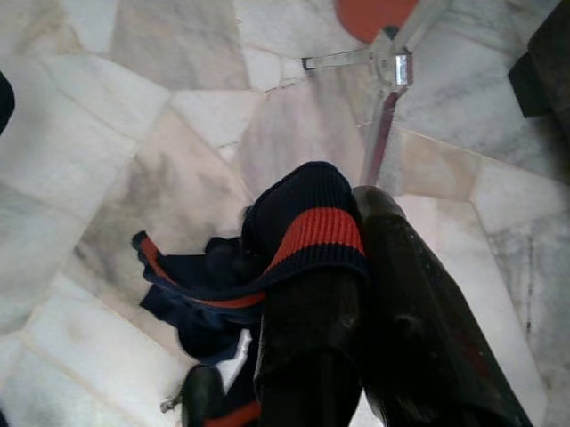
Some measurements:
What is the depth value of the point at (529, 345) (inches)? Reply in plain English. It's 28.6 inches away.
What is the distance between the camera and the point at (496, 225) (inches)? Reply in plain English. The point at (496, 225) sits about 30.8 inches away.
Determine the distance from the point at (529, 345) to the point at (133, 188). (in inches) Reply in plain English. Just about 33.0 inches.
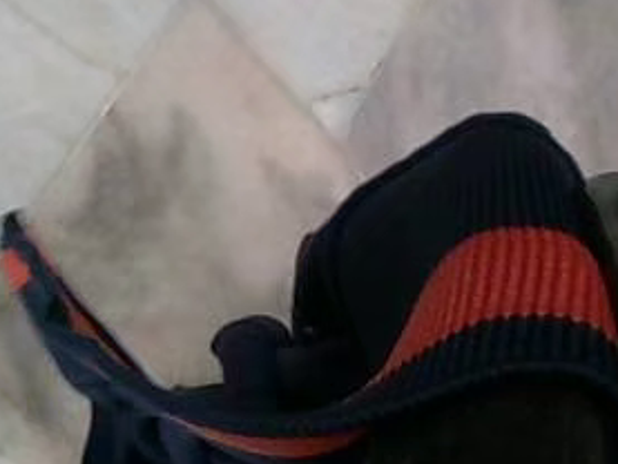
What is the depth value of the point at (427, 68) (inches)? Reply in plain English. It's 29.5 inches away.
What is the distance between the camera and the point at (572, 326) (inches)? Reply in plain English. The point at (572, 326) sits about 2.3 inches away.
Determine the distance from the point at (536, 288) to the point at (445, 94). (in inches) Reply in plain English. Just about 27.5 inches.
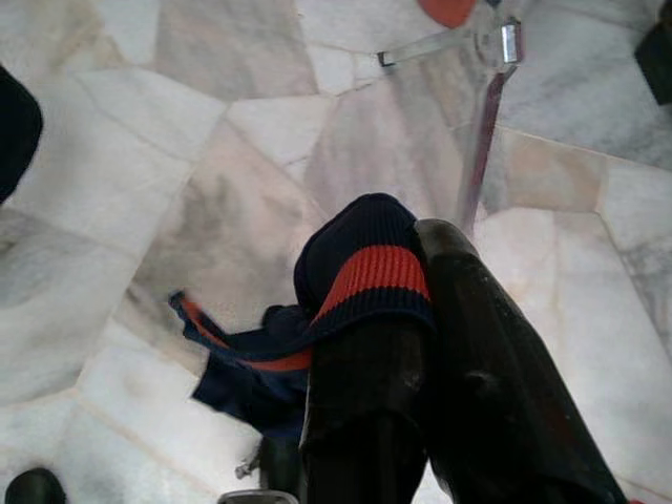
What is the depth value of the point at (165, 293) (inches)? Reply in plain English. It's 25.7 inches away.
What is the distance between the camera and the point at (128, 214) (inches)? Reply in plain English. The point at (128, 214) sits about 26.7 inches away.
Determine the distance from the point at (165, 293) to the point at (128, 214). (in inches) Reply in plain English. Just about 5.6 inches.
